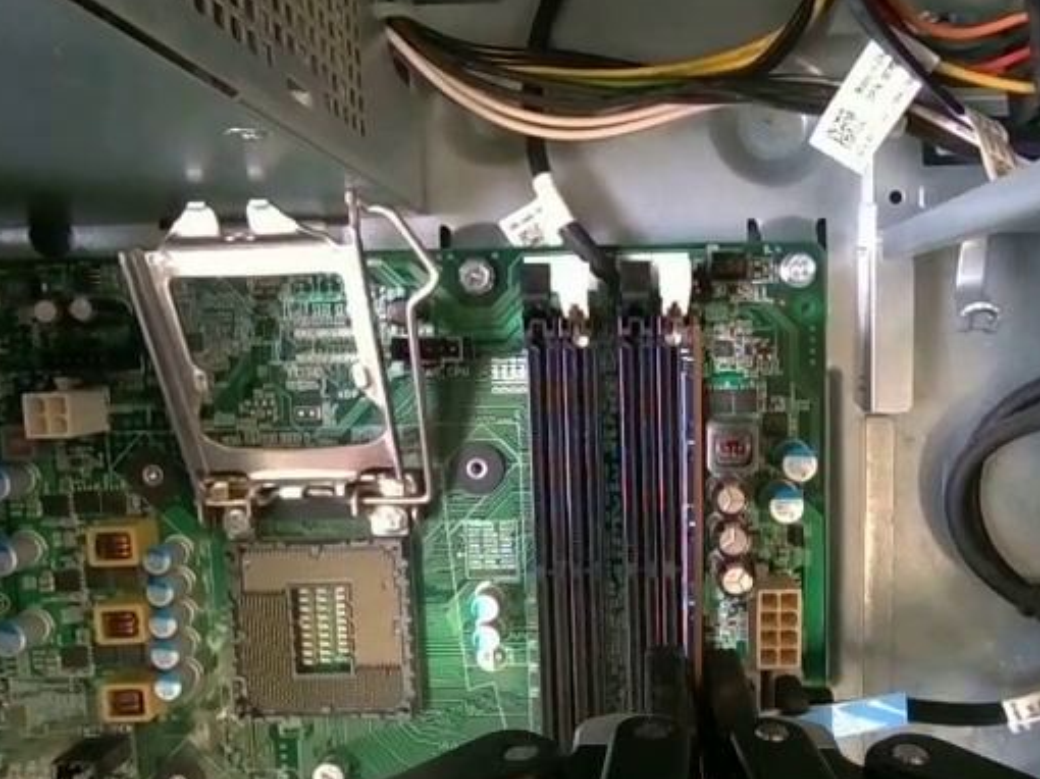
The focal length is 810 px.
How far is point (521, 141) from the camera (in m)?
0.19
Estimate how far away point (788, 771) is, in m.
0.10
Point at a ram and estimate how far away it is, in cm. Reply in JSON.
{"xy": [684, 516], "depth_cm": 17.8}
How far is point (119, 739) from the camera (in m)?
0.19
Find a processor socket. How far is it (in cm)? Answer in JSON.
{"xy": [323, 631], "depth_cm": 18.7}
